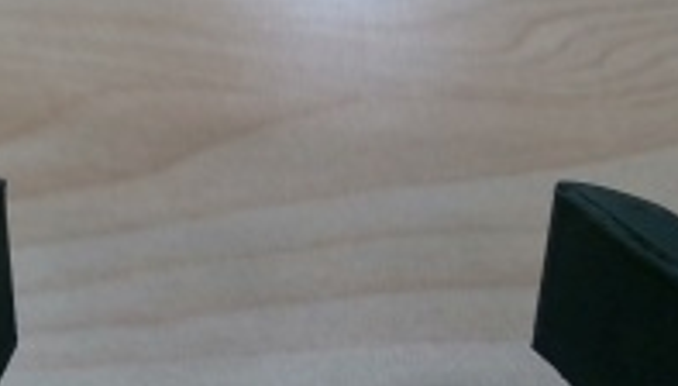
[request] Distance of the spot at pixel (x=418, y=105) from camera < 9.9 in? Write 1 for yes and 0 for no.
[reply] 1
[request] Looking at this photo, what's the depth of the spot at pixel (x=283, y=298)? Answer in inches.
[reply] 5.5 in.
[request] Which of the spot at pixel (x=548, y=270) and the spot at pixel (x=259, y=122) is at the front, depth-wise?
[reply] The spot at pixel (x=548, y=270).
